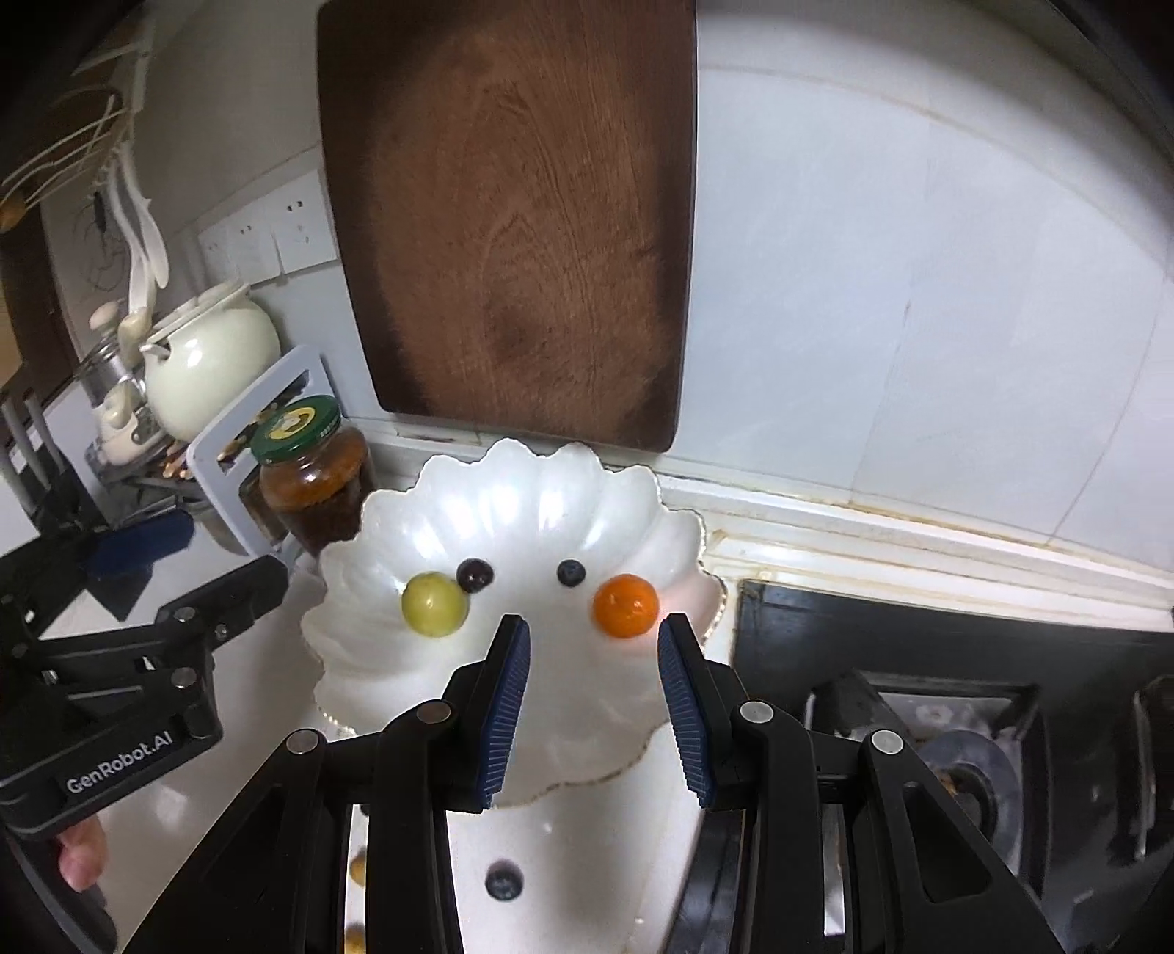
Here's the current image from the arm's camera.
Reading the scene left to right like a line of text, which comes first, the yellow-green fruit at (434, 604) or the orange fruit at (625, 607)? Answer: the yellow-green fruit
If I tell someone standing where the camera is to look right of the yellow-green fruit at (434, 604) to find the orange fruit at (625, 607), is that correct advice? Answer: yes
